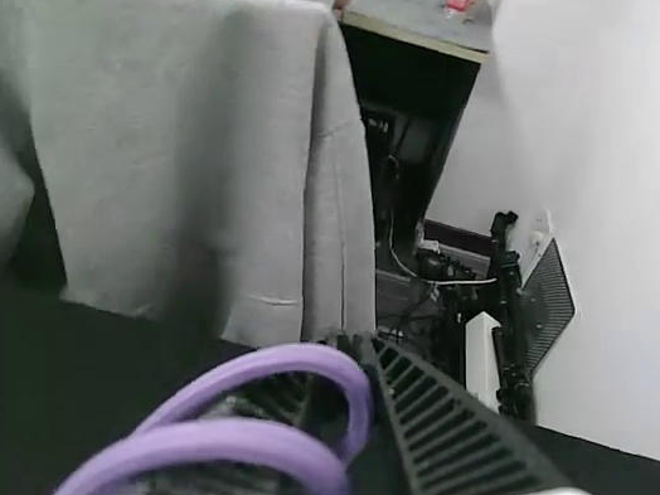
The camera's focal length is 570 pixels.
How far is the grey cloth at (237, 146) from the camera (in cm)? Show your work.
Actual size ~ 33.6 cm
Endpoints: (34, 146), (364, 146)
Apparent size = 364 - 34 = 330 px
Depth = focal length * actual size / apparent size = 570 * 33.6 / 330 = 58.0 cm
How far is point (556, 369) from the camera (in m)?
1.25
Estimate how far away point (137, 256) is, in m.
0.65
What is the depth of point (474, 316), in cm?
153.2
